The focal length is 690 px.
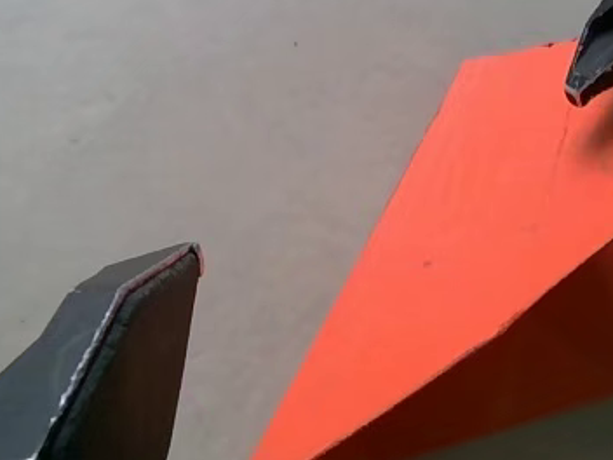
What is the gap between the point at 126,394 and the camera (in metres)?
0.074

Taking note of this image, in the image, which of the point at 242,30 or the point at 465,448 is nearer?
the point at 465,448

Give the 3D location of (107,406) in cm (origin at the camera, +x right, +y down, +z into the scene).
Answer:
(-1.9, 1.7, 7.0)

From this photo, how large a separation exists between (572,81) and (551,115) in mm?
20

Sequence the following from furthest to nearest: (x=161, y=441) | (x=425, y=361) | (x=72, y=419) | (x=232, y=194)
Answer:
1. (x=232, y=194)
2. (x=425, y=361)
3. (x=161, y=441)
4. (x=72, y=419)

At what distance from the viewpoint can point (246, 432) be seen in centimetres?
14.2

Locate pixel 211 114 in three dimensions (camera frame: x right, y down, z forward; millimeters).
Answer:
(-25, -31, 186)

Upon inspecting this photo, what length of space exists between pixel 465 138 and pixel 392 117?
0.083 feet

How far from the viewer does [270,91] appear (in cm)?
19.4

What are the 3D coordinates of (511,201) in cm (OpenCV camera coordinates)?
(4.6, -0.6, 15.0)

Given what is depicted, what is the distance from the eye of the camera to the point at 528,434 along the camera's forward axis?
0.500 ft

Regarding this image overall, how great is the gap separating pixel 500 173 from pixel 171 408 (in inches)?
3.97

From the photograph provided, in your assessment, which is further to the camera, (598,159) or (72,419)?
(598,159)

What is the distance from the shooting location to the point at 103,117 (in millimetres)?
179

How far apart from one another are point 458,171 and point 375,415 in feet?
0.226

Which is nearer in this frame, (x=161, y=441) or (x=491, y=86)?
(x=161, y=441)

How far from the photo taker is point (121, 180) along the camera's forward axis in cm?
17.0

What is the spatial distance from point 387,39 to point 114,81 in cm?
8.3

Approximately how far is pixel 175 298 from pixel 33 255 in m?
0.079

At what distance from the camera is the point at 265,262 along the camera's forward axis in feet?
0.539

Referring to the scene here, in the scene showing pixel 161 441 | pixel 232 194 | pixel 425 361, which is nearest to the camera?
pixel 161 441

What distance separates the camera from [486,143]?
17.2 centimetres

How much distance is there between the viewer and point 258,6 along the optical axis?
0.211m
